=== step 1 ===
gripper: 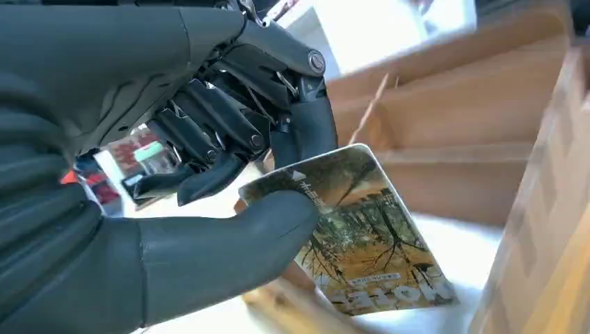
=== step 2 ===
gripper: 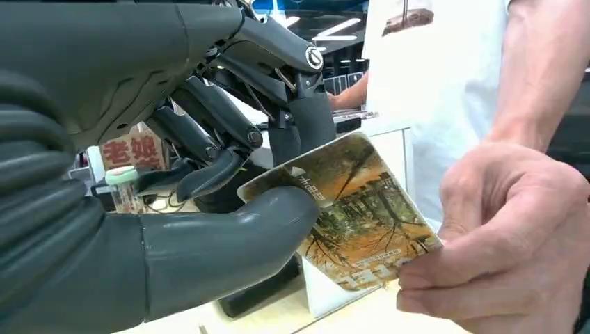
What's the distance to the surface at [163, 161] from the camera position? approx. 132 cm
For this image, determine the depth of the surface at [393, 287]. approx. 43 cm
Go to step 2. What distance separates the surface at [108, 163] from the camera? approx. 124 cm
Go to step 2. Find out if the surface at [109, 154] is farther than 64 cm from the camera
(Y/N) Y
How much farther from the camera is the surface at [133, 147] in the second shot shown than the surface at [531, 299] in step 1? 116 cm
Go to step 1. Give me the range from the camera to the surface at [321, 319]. approx. 13 cm
